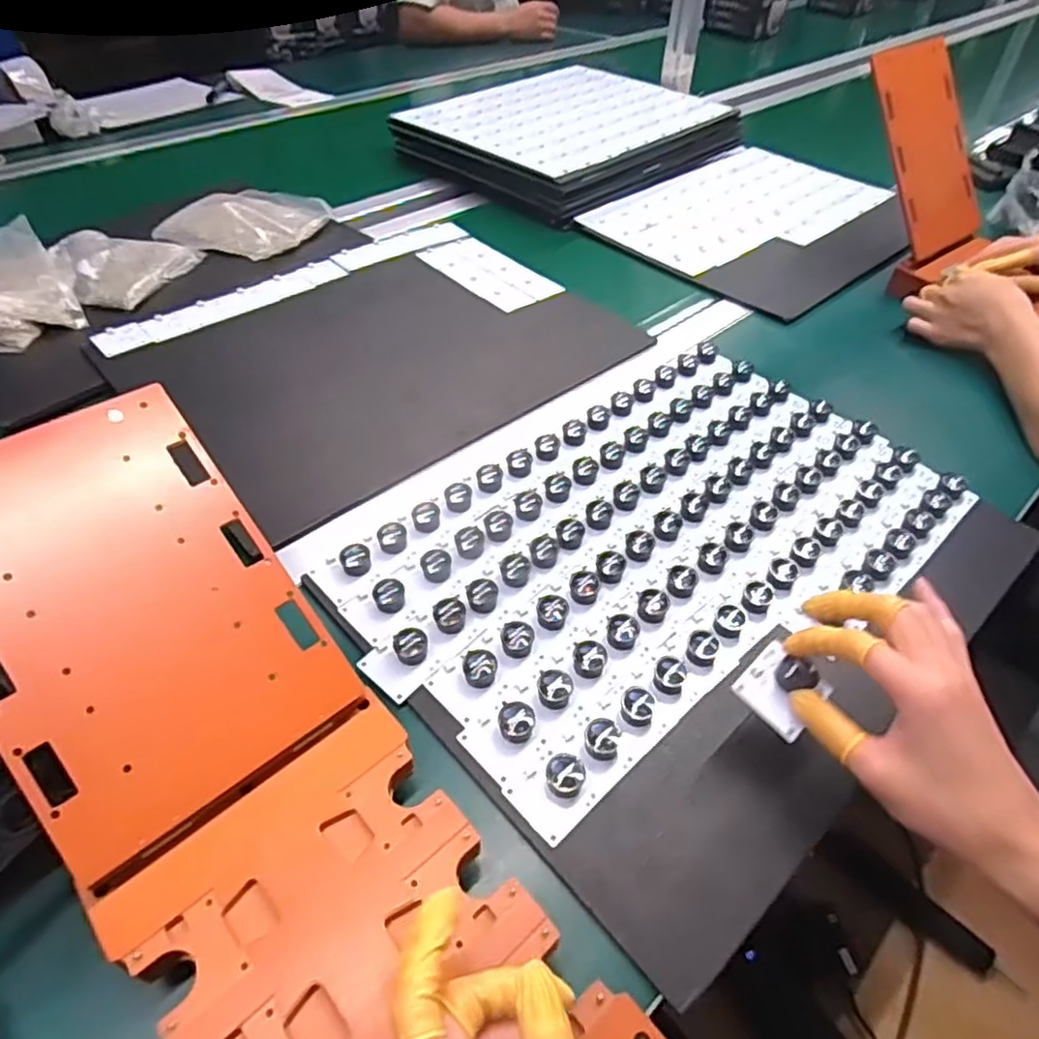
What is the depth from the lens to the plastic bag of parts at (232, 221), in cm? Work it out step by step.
Edges: (151, 237), (333, 216)
Actual span parallel to the image plane ~ 23.7 cm
Apparent span = sqrt((333 - 151)**2 + (237 - 216)**2) = 183 px
Focal length ~ 690 px
Depth = focal length * actual span / apparent span = 690 * 23.7 / 183 = 89.4 cm
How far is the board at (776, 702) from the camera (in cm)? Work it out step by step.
Edges: (739, 675), (802, 730)
Actual span parallel to the image plane ~ 5.0 cm
Apparent span = sqrt((802 - 739)**2 + (730 - 675)**2) = 84 px
Depth = focal length * actual span / apparent span = 690 * 5.0 / 84 = 41.1 cm
